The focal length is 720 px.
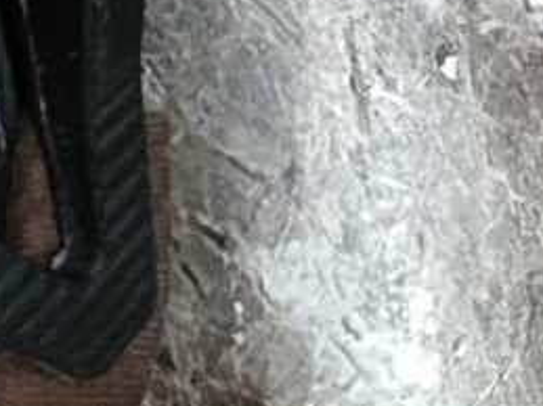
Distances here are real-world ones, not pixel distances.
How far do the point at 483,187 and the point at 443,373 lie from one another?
0.106 feet

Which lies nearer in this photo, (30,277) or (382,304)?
(30,277)

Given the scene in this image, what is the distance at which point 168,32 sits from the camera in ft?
0.354

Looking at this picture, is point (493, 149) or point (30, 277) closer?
point (30, 277)

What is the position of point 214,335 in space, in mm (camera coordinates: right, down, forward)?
(-8, 21, 110)

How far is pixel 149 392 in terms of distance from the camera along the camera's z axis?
10.8cm

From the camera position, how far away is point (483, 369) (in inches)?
4.78

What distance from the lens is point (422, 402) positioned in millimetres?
119

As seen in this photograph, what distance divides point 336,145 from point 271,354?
0.113 ft

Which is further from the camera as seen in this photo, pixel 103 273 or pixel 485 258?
pixel 485 258

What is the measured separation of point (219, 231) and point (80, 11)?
0.049 meters

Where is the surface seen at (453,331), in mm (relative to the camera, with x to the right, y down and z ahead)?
(31, 22, 120)

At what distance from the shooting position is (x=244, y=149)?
4.36 inches

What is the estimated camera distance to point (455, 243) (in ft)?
0.393

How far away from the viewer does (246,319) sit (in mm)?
111

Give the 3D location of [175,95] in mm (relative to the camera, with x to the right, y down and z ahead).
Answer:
(-15, -16, 108)

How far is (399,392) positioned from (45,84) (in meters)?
0.077

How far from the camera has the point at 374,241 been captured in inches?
4.57

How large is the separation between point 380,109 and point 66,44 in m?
0.059

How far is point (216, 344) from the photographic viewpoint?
0.362ft
